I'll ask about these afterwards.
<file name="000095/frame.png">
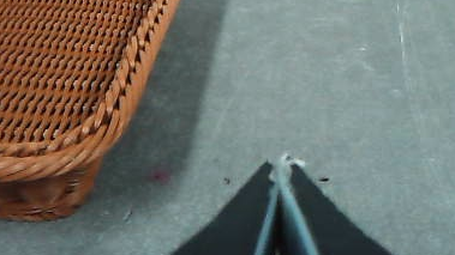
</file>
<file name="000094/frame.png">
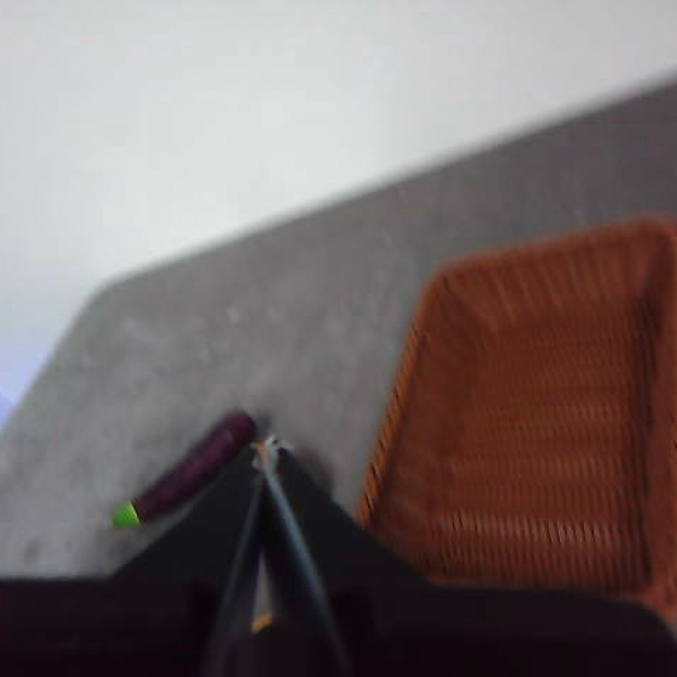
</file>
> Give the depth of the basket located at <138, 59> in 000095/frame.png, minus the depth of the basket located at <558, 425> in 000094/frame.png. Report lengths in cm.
-16.3 cm
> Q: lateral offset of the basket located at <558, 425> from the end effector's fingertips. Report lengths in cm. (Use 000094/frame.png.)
right by 19.3 cm
